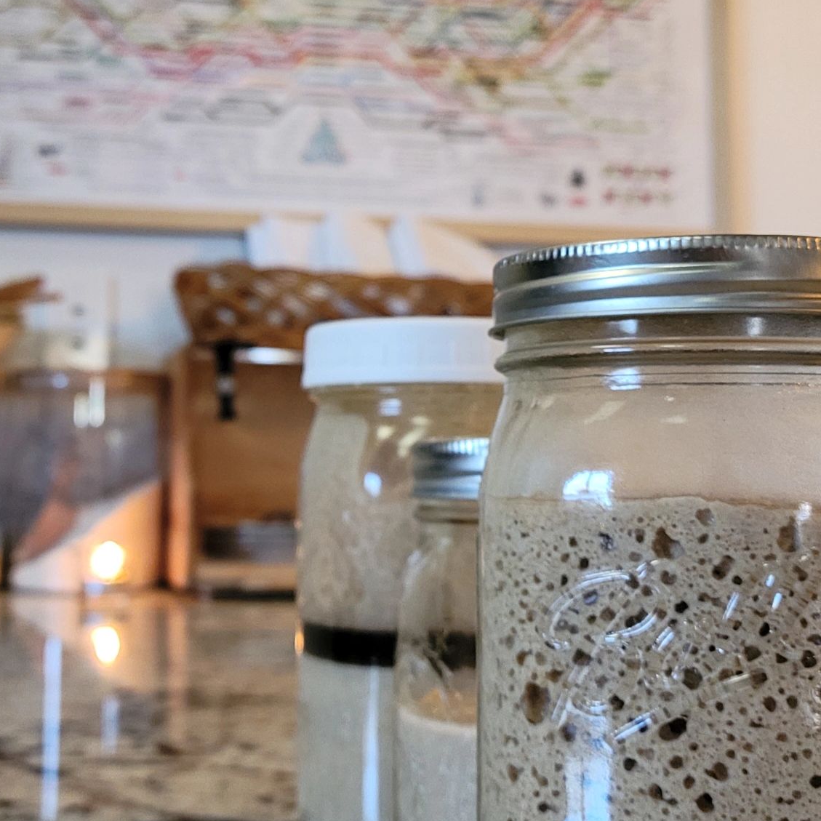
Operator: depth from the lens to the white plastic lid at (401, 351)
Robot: It's about 21.2 in away.
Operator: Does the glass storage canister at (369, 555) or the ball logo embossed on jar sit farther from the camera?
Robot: Looks like the glass storage canister.
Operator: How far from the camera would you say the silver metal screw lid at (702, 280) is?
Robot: Looks like 16.0 in.
